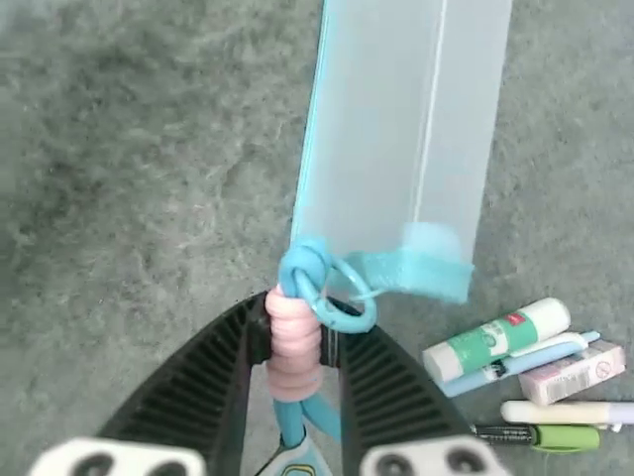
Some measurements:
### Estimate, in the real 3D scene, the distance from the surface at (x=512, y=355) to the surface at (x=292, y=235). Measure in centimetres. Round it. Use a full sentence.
Between the surface at (x=512, y=355) and the surface at (x=292, y=235), the distance is 14 cm.

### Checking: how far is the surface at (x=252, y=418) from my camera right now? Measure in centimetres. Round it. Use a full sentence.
The camera sees the surface at (x=252, y=418) at a depth of 23 cm.

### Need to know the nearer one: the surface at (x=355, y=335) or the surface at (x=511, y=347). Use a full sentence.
Between the surface at (x=355, y=335) and the surface at (x=511, y=347), the lens is nearest to the surface at (x=355, y=335).

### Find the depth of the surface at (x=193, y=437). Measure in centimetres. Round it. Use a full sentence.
The estimated depth of the surface at (x=193, y=437) from the camera is 8 cm.

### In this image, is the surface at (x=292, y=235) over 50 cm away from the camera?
No.

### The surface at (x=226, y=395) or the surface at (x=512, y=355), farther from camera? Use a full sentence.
Out of the surface at (x=226, y=395) and the surface at (x=512, y=355), the one further from the camera is the surface at (x=512, y=355).

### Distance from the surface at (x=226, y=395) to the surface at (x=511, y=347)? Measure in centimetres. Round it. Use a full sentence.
Taking depth into account, the surface at (x=511, y=347) and the surface at (x=226, y=395) are 19 cm apart.

